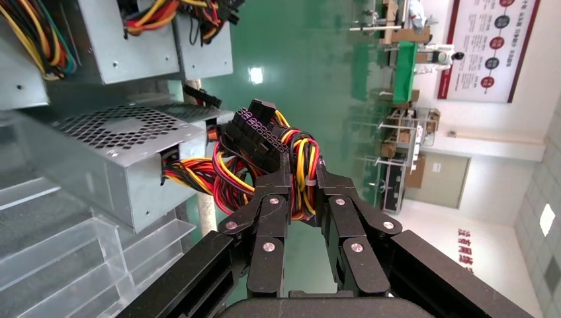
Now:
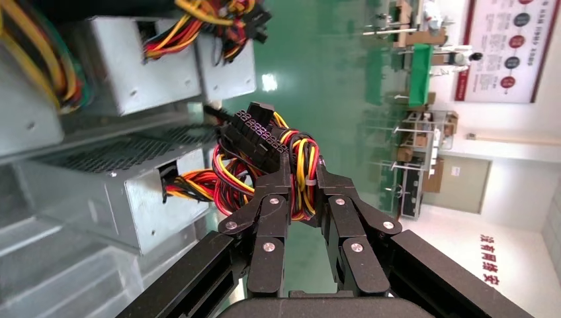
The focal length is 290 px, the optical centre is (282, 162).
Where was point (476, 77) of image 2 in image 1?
[458, 76]
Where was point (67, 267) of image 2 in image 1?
[50, 235]
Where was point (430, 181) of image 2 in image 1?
[412, 177]
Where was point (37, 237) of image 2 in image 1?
[20, 205]
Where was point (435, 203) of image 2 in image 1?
[416, 198]
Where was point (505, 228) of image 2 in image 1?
[481, 223]
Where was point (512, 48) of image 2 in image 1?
[492, 49]
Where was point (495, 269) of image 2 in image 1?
[471, 262]
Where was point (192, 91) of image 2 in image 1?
[171, 68]
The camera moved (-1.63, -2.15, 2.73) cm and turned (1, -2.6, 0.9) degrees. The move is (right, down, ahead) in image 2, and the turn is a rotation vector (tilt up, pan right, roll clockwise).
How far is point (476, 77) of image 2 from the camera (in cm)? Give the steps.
Same point in image 1: (458, 76)
Lens distortion: small
Corrected for the turn = (458, 76) rotated by (-1, 2.6, -0.9) degrees = (474, 76)
Shift in x = 474 - 476 = -2 px, too small to triangulate
Depth ≈ 427.2 cm
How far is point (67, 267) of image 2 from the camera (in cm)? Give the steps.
Same point in image 1: (50, 235)
Lens distortion: small
Corrected for the turn = (50, 235) rotated by (-1, 2.6, -0.9) degrees = (71, 241)
Shift in y = 241 - 267 = -26 px
Pixels from centre = 241 - 162 = 79 px
Depth = (focal length × move down - pixels from centre × move ahead) / shift = (290 × (-2.15) - 79 × 2.73) / (-26) = (-623.5 - 215.67) / (-26) = -839.17 / (-26) = 32.3 cm
